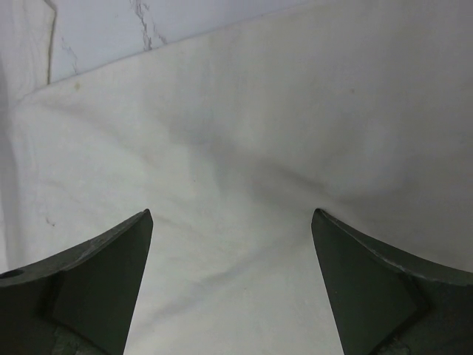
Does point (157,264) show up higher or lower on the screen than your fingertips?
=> lower
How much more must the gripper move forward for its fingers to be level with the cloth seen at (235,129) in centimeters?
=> 5.3 centimetres
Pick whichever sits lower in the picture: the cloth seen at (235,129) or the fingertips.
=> the fingertips
